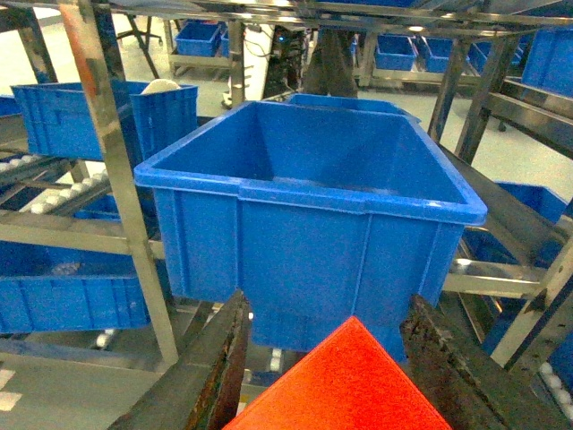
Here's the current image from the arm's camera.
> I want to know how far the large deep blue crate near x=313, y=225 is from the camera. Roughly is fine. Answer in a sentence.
I'd say 363 millimeters.
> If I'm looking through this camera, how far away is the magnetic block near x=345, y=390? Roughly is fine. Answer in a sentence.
Its depth is about 63 millimeters.
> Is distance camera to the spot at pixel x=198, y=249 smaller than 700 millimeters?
yes
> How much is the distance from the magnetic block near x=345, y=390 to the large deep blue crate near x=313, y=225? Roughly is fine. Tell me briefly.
roughly 302 millimeters
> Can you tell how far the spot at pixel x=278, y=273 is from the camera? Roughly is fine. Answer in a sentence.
The camera is 403 millimeters from the spot at pixel x=278, y=273.
